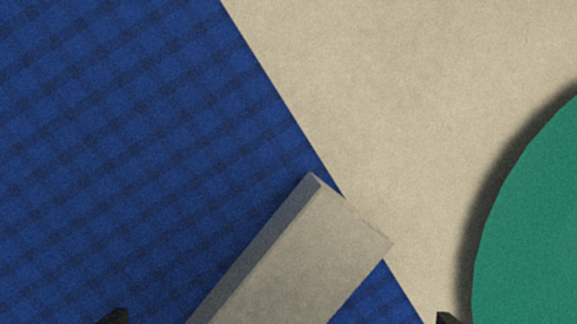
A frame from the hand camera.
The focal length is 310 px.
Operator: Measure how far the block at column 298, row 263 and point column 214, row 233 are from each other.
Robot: 5.5 centimeters
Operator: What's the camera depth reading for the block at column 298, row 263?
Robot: 12.9 centimeters
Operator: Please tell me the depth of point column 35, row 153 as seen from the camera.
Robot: 14.9 centimeters
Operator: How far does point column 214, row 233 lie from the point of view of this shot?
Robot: 16.2 centimeters
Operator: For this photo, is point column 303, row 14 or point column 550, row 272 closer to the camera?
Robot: point column 303, row 14
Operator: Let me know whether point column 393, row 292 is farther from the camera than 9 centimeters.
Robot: yes
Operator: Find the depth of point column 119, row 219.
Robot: 15.7 centimeters
